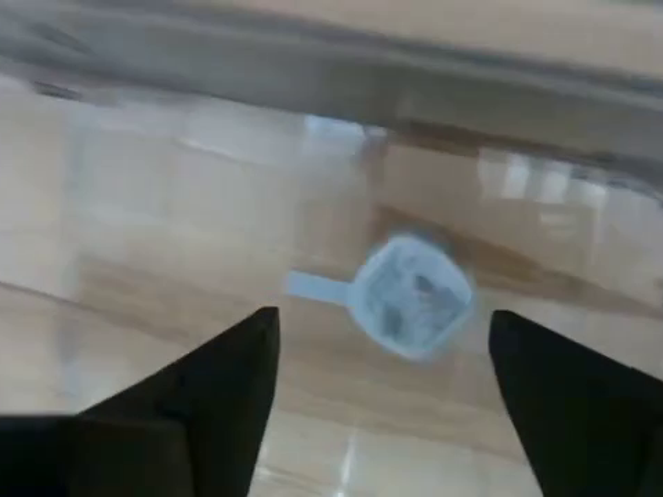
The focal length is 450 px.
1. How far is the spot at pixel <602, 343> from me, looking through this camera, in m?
About 0.153m.
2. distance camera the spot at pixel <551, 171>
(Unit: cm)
Roughly 14.7cm from the viewpoint.
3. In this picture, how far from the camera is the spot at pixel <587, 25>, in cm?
13.1cm from the camera.
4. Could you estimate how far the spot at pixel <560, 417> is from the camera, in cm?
It's 7.7cm away.
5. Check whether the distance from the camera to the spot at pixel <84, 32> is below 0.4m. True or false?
True.
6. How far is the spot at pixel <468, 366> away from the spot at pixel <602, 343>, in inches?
They're about 1.8in apart.
